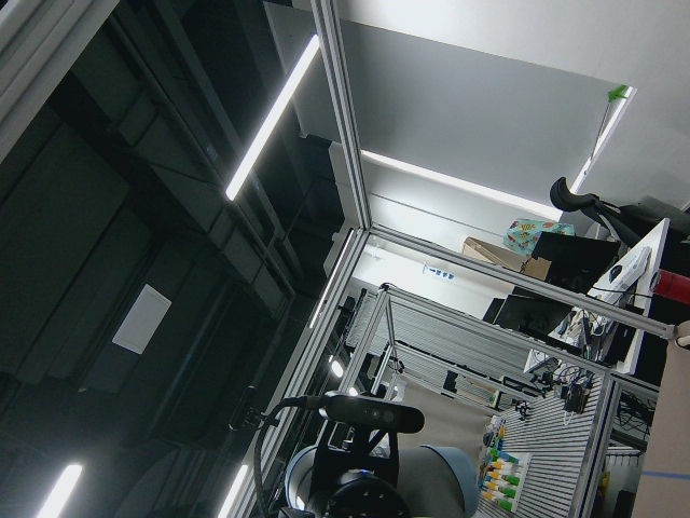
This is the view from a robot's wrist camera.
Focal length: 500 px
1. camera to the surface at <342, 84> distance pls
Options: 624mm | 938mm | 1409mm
938mm
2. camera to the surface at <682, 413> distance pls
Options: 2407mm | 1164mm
1164mm
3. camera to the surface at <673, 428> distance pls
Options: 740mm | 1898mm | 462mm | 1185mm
1185mm
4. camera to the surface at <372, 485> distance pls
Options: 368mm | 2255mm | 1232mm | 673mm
368mm
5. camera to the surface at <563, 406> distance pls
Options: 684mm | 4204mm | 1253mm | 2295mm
2295mm
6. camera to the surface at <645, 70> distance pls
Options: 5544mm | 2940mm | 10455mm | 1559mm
2940mm
